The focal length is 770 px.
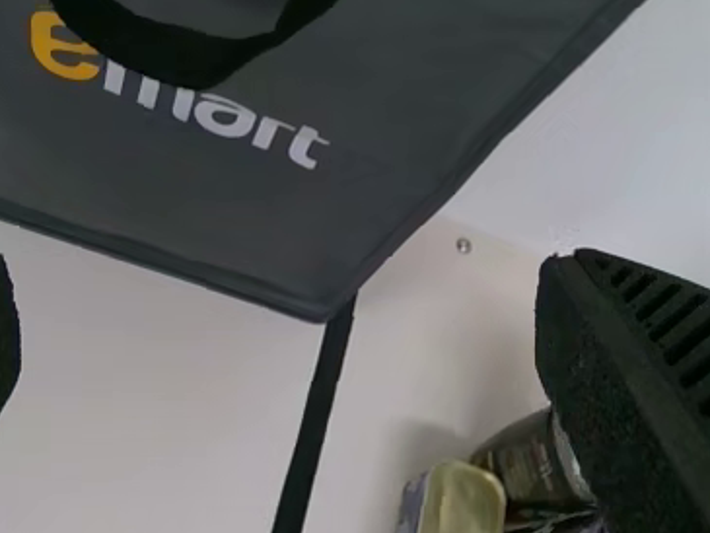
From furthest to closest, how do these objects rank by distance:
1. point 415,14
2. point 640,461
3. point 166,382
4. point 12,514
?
1. point 166,382
2. point 12,514
3. point 415,14
4. point 640,461

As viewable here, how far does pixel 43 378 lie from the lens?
19.11 inches

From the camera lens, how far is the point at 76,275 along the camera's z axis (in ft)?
1.705

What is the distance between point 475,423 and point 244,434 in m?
0.176

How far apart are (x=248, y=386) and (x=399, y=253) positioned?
168mm

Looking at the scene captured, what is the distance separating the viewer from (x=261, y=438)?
0.519 m

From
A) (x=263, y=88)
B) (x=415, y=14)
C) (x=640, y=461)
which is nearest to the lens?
(x=640, y=461)

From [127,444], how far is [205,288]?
12.0cm

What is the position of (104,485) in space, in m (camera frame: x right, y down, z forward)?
(-0.155, 0.135, 0.473)

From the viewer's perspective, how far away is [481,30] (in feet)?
0.929

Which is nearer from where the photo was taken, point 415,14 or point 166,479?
point 415,14

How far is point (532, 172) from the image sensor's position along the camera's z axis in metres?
0.572

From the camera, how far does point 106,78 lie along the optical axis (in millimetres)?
364

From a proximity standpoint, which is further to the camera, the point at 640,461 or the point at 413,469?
the point at 413,469

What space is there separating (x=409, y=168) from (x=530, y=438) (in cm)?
20.2

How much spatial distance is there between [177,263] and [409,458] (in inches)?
8.38

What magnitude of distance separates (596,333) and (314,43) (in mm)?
239

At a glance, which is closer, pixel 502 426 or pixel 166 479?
pixel 166 479

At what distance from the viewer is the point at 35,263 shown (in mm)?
513

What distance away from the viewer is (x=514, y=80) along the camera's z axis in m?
0.309

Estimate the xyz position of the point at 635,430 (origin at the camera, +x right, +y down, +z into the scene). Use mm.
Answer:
(30, 17, 83)

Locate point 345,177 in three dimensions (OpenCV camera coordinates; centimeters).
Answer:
(-0.5, -4.6, 40.0)

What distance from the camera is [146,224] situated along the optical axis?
0.490 metres
